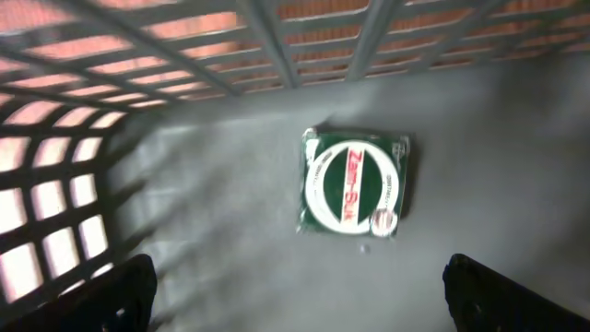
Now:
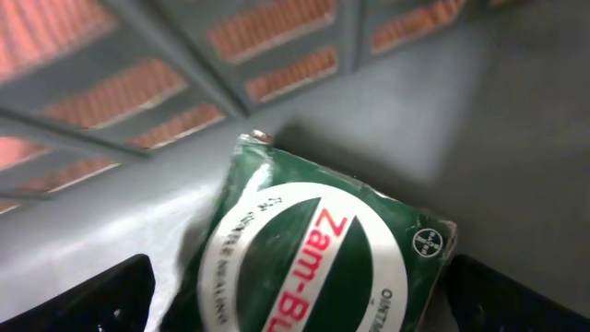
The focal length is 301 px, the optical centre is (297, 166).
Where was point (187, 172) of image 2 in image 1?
[361, 93]
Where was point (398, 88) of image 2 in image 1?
[491, 79]
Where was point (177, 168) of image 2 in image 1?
[356, 88]
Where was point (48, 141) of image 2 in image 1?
[350, 68]
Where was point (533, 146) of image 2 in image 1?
[543, 129]
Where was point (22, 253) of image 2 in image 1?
[252, 112]
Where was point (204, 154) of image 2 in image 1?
[374, 85]
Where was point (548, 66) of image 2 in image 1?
[570, 90]
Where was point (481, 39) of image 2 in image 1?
[544, 65]
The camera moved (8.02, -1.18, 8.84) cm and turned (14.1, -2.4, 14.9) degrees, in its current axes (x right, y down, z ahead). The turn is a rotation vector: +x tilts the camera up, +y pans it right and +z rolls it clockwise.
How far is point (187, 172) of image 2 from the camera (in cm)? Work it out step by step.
Match in image 1: (361, 93)
Lens distortion: small
Corrected for the turn = (361, 93) rotated by (-14.1, 2.4, -14.9) degrees = (361, 152)
Shift in x = 361 - 187 = 174 px
Pixels from centre = 361 - 297 = 64 px
Depth = (focal length · move right - pixels from centre · move ahead) / shift = (301 · 8.02 - 64 · 8.84) / 174 = (2414.02 - 565.76) / 174 = 1848.26 / 174 = 10.6 cm
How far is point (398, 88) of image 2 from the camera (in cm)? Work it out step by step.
Match in image 1: (491, 79)
Lens distortion: small
Corrected for the turn = (491, 79) rotated by (-14.1, 2.4, -14.9) degrees = (478, 107)
Shift in x = 478 - 398 = 80 px
Pixels from centre = 478 - 297 = 181 px
Depth = (focal length · move right - pixels from centre · move ahead) / shift = (301 · 8.02 - 181 · 8.84) / 80 = (2414.02 - 1600.04) / 80 = 813.98 / 80 = 10.2 cm
